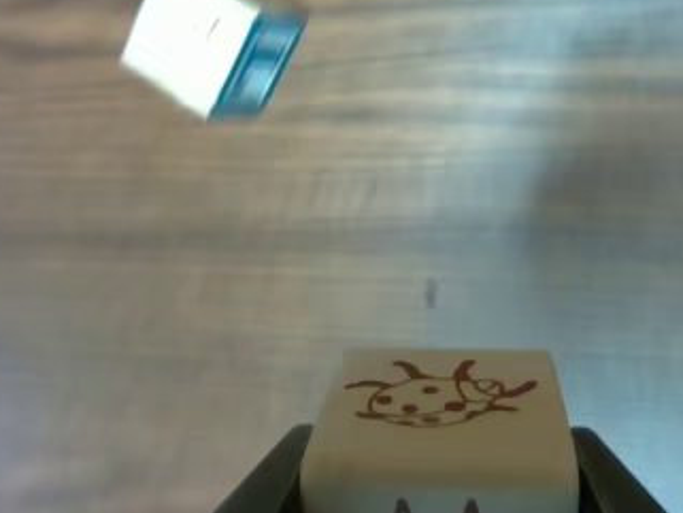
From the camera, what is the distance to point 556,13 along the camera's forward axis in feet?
0.576

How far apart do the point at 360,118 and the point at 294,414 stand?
0.102 meters

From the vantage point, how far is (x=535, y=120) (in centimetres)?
18.5

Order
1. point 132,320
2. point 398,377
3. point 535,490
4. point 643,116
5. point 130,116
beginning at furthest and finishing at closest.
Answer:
1. point 132,320
2. point 130,116
3. point 643,116
4. point 398,377
5. point 535,490

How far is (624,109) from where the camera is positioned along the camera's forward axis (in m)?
0.175

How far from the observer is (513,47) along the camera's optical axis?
0.182 m

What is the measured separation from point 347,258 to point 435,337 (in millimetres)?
36

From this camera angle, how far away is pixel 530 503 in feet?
0.250

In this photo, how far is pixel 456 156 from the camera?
196 millimetres

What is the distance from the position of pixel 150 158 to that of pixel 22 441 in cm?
13.1

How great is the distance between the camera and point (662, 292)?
0.600ft

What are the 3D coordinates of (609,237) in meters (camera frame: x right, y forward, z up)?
(0.075, 0.185, 0.005)

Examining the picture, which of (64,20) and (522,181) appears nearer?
(522,181)

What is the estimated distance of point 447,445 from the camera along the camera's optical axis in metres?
0.083

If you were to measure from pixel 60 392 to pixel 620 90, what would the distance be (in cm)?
22.5

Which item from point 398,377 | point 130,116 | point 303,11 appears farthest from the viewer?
point 130,116

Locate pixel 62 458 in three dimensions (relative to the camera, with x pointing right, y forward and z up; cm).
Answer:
(-10.4, 28.5, -7.6)

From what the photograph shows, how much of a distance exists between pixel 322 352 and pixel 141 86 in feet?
0.341

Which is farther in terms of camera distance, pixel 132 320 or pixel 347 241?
pixel 132 320

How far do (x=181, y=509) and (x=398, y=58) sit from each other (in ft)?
0.597

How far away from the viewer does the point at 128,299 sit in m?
0.254

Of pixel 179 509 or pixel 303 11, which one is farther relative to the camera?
pixel 179 509

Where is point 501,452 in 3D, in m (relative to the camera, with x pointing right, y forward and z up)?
(0.019, 0.081, -0.023)
